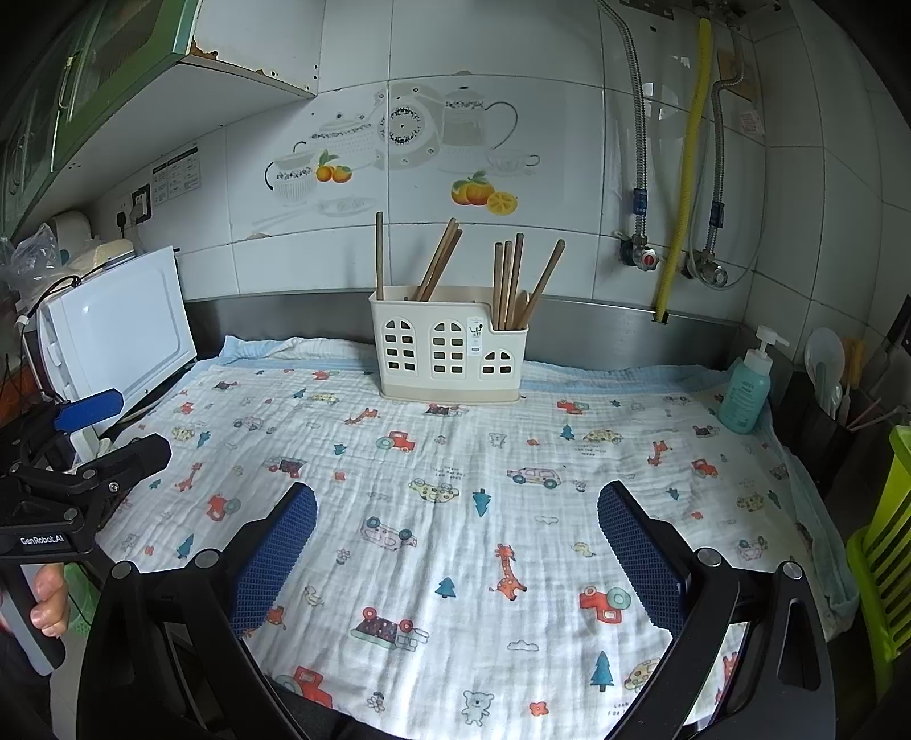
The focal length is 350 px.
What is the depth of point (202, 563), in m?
0.060
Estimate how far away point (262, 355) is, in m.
0.584
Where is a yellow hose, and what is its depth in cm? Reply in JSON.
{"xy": [662, 301], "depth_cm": 49.2}
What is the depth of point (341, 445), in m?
0.393
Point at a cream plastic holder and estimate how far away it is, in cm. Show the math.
Position in the image: (438, 348)
Edge pixels: (376, 344), (524, 345)
Span in the image = √((524 − 376)² + (345 − 344)²) = 148 px
Physical span ≈ 18.8 cm
Distance = focal length × physical span ÷ span in the image = 350 × 18.8 ÷ 148 = 44.5 cm
